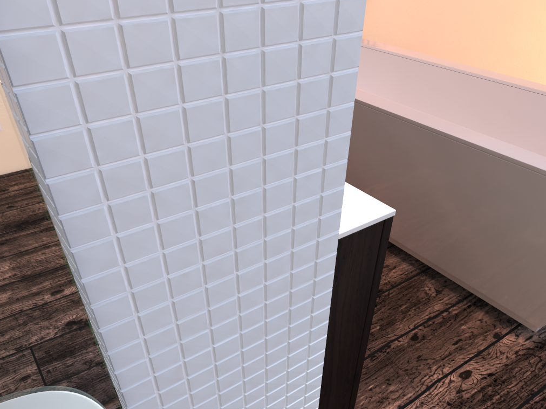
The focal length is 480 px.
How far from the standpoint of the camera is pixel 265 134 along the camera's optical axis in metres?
0.24

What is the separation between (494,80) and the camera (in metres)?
2.18

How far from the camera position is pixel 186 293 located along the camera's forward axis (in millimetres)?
268

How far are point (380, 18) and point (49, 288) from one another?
190 inches

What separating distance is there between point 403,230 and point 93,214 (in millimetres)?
1910

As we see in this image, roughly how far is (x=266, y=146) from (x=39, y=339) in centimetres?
14

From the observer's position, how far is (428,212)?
1.83 meters

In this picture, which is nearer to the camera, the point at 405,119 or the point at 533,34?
the point at 405,119

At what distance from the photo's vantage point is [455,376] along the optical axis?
1.59 m

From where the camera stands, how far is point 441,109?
2.45 metres

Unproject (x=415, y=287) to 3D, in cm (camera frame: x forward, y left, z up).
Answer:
(196, -59, -34)

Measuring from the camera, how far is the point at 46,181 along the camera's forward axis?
188mm

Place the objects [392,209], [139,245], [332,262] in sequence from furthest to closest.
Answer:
1. [392,209]
2. [332,262]
3. [139,245]

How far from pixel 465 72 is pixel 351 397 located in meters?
1.72

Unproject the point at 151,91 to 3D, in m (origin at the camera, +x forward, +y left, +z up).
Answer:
(0.19, 0.05, 0.05)

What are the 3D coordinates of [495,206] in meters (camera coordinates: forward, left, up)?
(1.57, -0.73, -0.01)

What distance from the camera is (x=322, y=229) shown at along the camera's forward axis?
31 cm

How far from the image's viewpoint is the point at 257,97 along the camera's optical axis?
23cm

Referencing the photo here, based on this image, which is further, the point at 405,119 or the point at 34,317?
the point at 405,119

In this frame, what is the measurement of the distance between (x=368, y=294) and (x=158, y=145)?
78 cm

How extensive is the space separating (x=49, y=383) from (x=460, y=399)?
157cm

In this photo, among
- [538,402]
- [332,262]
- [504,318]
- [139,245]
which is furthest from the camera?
[504,318]

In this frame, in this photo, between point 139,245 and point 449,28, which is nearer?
point 139,245
